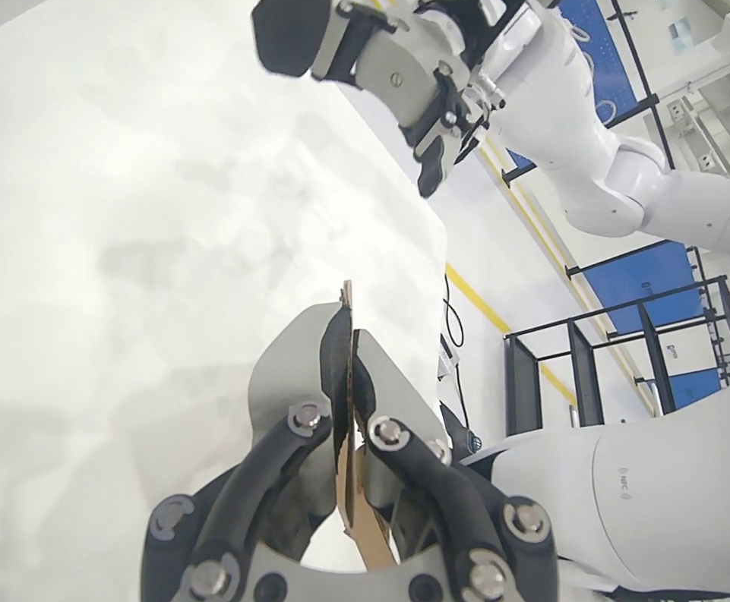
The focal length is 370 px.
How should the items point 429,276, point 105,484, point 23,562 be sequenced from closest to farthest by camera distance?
point 23,562 < point 105,484 < point 429,276

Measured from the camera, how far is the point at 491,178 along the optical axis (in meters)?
3.106

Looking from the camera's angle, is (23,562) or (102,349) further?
(102,349)

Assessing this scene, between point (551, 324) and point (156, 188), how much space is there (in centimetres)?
235.4

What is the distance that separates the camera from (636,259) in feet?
11.731

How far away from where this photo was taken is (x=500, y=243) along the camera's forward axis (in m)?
2.778

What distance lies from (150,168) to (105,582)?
30.9 cm

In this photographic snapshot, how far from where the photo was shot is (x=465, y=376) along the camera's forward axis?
6.017 feet

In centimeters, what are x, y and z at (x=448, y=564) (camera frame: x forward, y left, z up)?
(5.8, -1.5, -4.5)

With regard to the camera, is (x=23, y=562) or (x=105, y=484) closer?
(x=23, y=562)

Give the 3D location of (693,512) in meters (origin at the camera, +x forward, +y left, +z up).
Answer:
(0.362, -0.359, -0.227)

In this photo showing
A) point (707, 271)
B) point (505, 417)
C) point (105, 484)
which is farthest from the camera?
point (707, 271)

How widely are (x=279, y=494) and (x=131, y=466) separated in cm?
21.6

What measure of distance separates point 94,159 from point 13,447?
0.215 m

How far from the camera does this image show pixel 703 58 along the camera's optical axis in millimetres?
3838

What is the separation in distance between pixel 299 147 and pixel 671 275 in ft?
14.260

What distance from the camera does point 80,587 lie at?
18.0 cm

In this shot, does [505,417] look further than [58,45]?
Yes

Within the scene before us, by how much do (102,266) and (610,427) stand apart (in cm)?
65.1

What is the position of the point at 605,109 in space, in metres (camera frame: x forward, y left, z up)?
(2.776, -1.784, 1.419)

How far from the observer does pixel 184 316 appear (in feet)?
0.955

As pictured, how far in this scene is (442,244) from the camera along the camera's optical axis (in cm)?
72.2

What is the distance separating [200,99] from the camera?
37.8 cm
